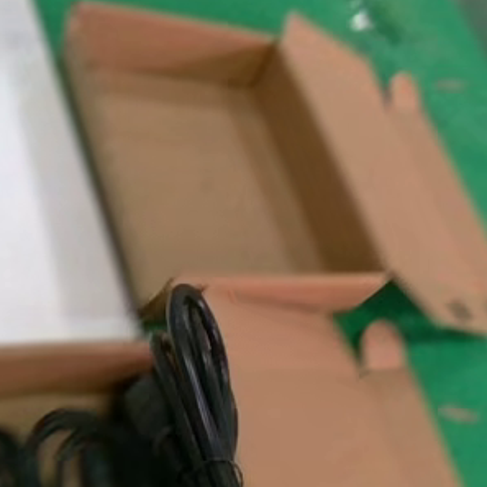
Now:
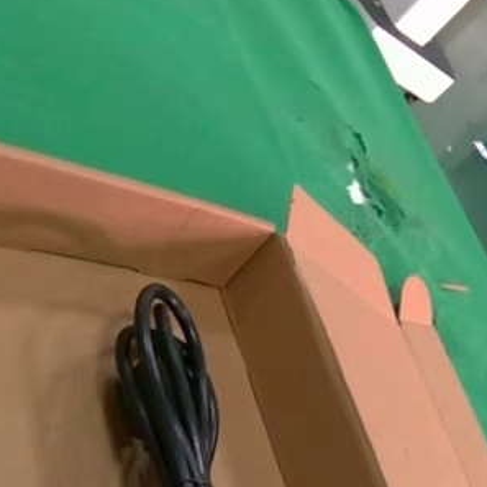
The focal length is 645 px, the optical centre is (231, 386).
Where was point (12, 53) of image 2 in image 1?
out of view
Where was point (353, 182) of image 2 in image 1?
[358, 13]
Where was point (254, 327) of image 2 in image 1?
[271, 104]
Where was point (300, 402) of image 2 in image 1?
[299, 141]
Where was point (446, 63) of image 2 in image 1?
out of view
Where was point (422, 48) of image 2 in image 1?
out of view
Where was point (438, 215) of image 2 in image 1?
[440, 30]
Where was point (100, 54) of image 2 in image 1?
out of view
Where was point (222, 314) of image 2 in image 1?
[252, 102]
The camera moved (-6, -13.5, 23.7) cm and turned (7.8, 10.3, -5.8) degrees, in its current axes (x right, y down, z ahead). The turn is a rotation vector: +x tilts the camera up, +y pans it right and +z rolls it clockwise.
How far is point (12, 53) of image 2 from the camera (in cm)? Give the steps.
In image 1: out of view, so can't triangulate
Estimated depth ≈ 34.8 cm
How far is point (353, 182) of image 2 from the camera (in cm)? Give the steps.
In image 1: (358, 13)
Lens distortion: small
Without the rotation = (358, 13) rotated by (-7.8, -10.3, 5.8) degrees = (266, 137)
Shift in x = 266 − 353 = -87 px
Pixels from centre = 266 − 231 = 35 px
Depth = (focal length × move right − pixels from centre × move ahead) ÷ shift = (645 × (-6) − 35 × 23.7) ÷ (-87) = (-3870 − 829.5) ÷ (-87) = -4699.5 ÷ (-87) = 54.0 cm
